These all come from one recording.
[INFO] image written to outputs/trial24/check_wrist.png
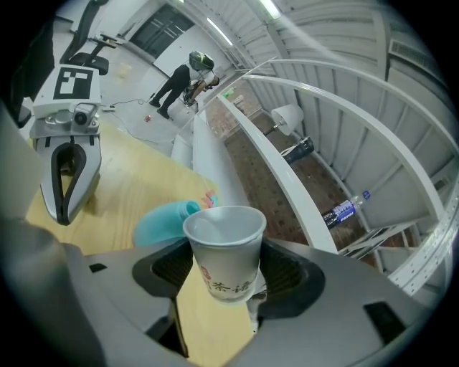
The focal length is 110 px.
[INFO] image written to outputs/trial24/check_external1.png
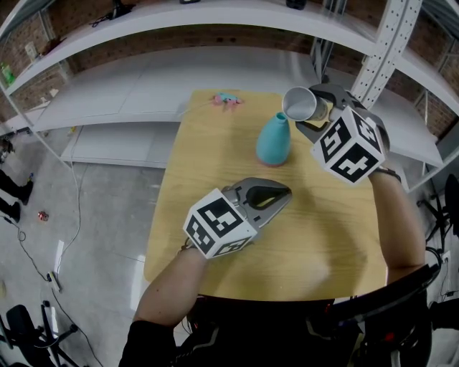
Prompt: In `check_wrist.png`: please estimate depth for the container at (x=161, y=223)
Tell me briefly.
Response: About 0.4 feet.

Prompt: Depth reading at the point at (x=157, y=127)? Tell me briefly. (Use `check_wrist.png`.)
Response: Around 5.1 feet.

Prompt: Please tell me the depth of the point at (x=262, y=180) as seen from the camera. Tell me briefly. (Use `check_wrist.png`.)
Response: Roughly 3.6 feet from the viewpoint.

